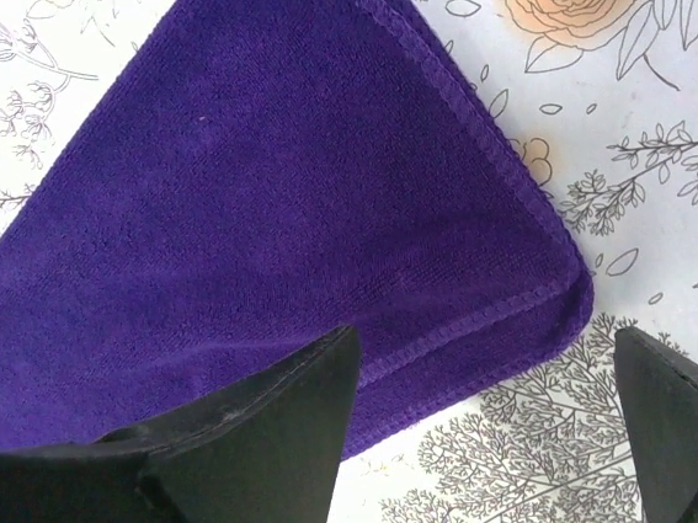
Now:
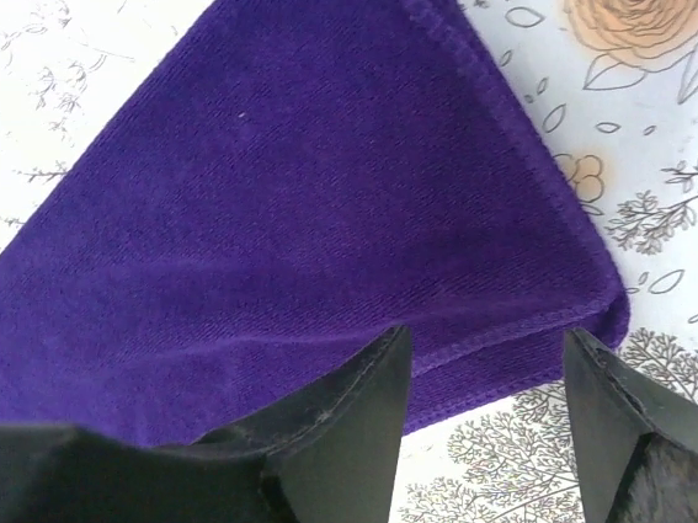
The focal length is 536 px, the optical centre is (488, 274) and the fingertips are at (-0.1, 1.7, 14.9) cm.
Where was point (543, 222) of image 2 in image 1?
[500, 203]
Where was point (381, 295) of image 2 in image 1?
[341, 290]
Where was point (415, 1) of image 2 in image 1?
out of view
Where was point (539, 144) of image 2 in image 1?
[490, 124]
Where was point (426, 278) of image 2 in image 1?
[386, 268]
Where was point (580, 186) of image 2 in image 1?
[530, 169]
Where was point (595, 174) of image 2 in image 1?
[542, 156]
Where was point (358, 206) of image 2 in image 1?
[318, 201]
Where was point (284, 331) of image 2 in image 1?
[248, 334]
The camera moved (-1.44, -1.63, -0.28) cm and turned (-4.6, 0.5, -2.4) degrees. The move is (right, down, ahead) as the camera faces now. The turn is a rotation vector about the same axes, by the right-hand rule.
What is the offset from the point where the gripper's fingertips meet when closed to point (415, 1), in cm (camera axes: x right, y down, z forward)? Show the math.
Match in image 1: out of view, so can't triangulate
Estimated depth ~ 14.3 cm
Right of the camera = (x - centre x) * depth / focal length = (415 - 488) * 14.3 / 536 = -1.9 cm
Down from the camera = (y - centre y) * depth / focal length = (1 - 274) * 14.3 / 536 = -7.3 cm
From the fingertips = (right, down, depth) - fingertips = (-1.9, -7.3, 14.3) - (-0.1, 1.7, 14.9) = (-1.8, -9.0, -0.6) cm
Between the fingers? no
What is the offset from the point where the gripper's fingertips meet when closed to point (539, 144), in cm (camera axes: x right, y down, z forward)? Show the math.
Match in image 1: (490, 124)
Lens distortion: small
Without the rotation = (490, 124) rotated by (4.6, -0.5, 2.4) degrees = (493, 77)
Parallax in y = 77 - 144 = -67 px
Pixels from centre = 77 - 274 = -197 px
Depth = (focal length * move down - pixels from centre * move ahead) / parallax = (536 * (-1.63) - (-197) * (-0.28)) / (-67) = (-873.68 - 55.16) / (-67) = -928.84 / (-67) = 13.9 cm
Right of the camera = (x - centre x) * depth / focal length = (539 - 488) * 13.9 / 536 = 1.3 cm
Down from the camera = (y - centre y) * depth / focal length = (144 - 274) * 13.9 / 536 = -3.4 cm
From the fingertips = (right, down, depth) - fingertips = (1.3, -3.4, 13.9) - (-0.1, 1.7, 14.9) = (1.4, -5.1, -1.0) cm
Between the fingers? no
